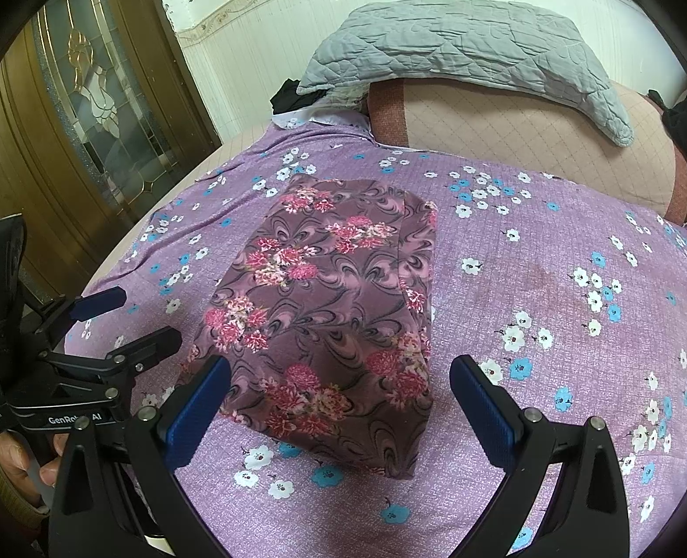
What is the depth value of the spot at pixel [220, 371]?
The spot at pixel [220, 371] is at a depth of 9.0 cm.
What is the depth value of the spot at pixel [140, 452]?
The spot at pixel [140, 452] is at a depth of 4.2 cm.
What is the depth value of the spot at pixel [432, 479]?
The spot at pixel [432, 479] is at a depth of 15.0 cm.
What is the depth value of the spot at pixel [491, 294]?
The spot at pixel [491, 294] is at a depth of 24.2 cm.
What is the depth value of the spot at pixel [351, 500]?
The spot at pixel [351, 500] is at a depth of 14.8 cm.
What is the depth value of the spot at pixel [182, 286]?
The spot at pixel [182, 286] is at a depth of 33.2 cm.
